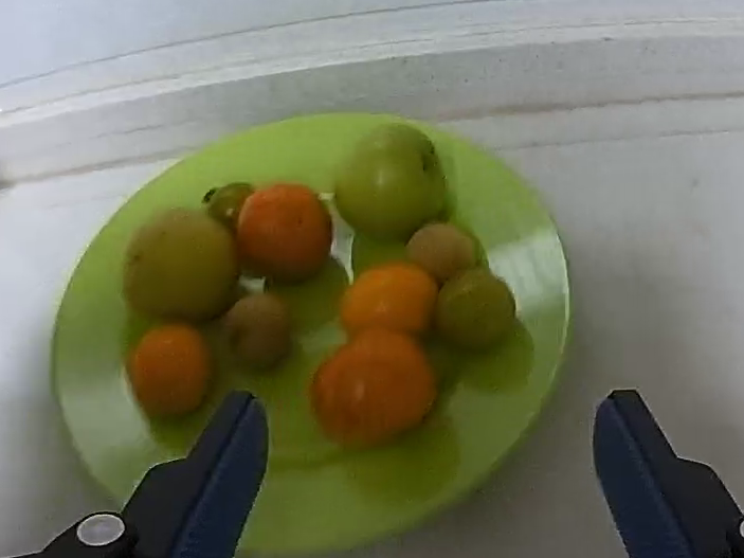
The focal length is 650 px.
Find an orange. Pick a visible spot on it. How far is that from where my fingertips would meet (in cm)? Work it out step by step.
Where the fingertips would meet: at (436, 406), depth ~ 12.9 cm
Orange: at (372, 384), depth ~ 20.1 cm
Forward = object depth - fingertip depth = 20.1 - 12.9 = 7.2 cm
Right of the fingertips ~ -2.0 cm
Down from the fingertips ~ 1.3 cm
Straight-line distance = sqrt(forward**2 + right**2 + down**2) = sqrt(7.2**2 + (-2.0)**2 + 1.3**2) = 7.6 cm
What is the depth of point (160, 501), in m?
0.083
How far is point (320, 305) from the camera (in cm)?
27.1
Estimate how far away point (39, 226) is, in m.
0.332
